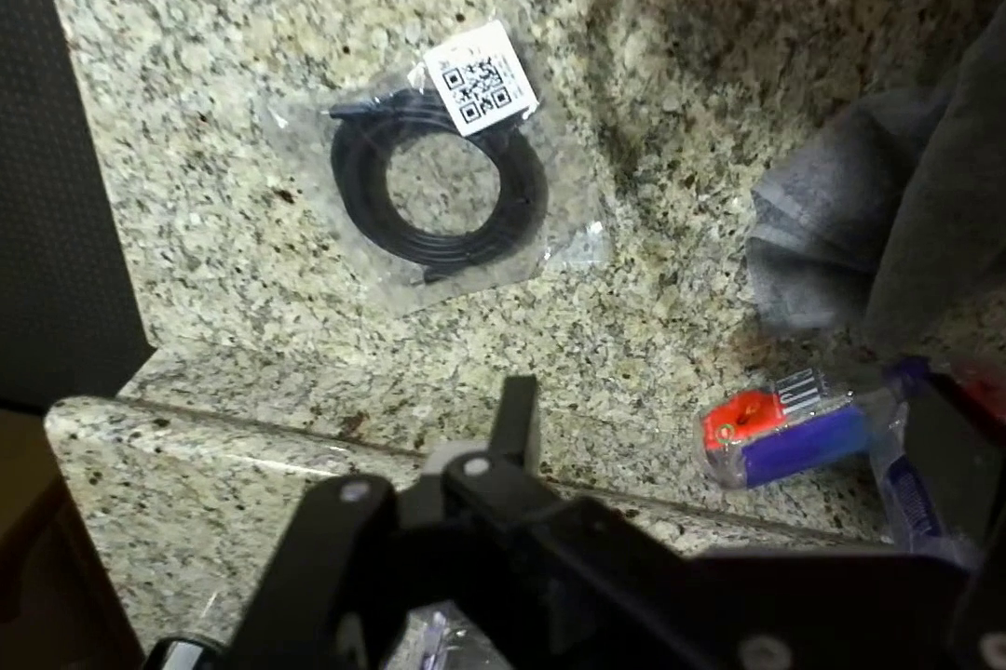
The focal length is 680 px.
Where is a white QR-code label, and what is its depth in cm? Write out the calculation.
Position in the image: (473, 66)
Opposite edges: (441, 98), (519, 61)
Size in pixels = √((519 - 441)² + (98 - 61)²) = 86 px
True size ≈ 5.0 cm
Depth = focal length × true size / size in pixels = 680 × 5.0 / 86 = 39.5 cm
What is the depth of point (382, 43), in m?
0.41
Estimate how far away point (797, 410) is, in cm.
51.1
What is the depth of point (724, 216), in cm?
46.4
